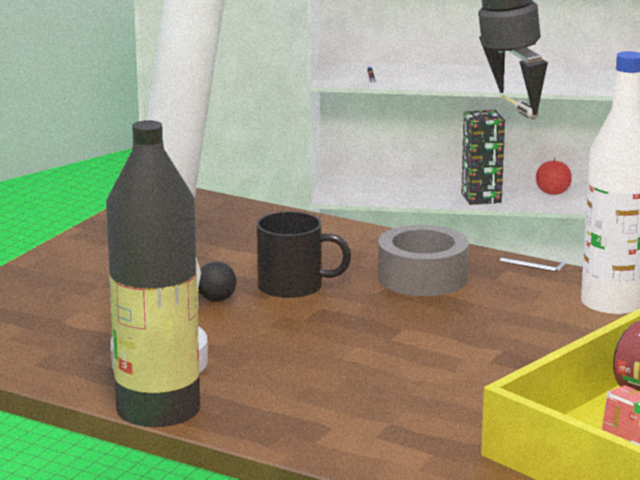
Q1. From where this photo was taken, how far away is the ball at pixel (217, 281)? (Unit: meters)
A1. 2.10 m

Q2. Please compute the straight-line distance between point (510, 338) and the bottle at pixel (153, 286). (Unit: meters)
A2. 0.46 m

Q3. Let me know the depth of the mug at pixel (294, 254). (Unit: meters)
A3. 2.12 m

